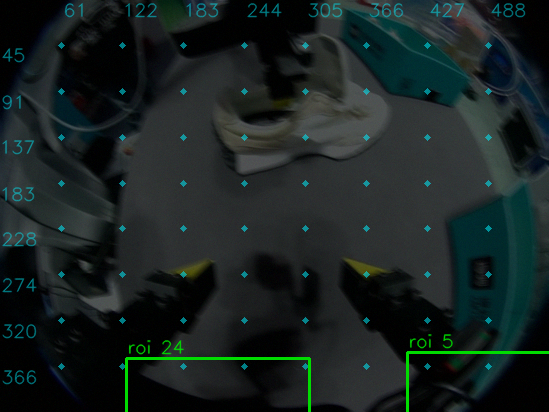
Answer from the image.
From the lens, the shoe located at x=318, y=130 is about 223mm away.
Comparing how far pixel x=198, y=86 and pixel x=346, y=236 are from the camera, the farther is pixel x=198, y=86.
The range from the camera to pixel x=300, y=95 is 253mm.
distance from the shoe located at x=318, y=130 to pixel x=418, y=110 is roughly 338mm
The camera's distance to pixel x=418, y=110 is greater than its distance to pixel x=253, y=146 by 91mm.
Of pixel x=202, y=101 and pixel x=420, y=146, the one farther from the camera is pixel x=202, y=101.
